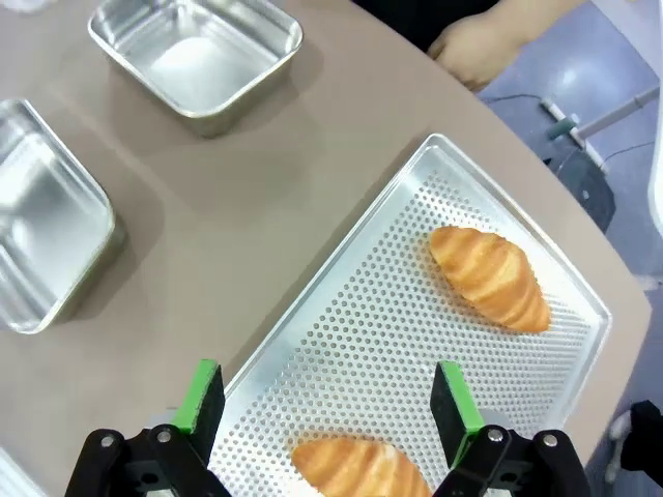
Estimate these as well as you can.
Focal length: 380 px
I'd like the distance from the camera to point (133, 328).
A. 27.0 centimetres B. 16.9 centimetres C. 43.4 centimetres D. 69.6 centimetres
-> A
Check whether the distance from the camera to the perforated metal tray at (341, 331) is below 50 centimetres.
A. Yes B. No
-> A
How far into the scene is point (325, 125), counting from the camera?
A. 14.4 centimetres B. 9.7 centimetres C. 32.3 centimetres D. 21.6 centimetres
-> C
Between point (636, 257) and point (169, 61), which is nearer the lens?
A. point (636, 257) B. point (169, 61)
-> B
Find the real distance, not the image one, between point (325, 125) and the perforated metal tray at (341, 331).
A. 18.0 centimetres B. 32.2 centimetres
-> A
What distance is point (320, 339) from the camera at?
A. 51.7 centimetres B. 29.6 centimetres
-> B
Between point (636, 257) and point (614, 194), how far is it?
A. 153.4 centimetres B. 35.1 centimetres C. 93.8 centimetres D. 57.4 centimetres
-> B
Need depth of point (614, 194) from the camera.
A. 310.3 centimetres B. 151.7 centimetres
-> B
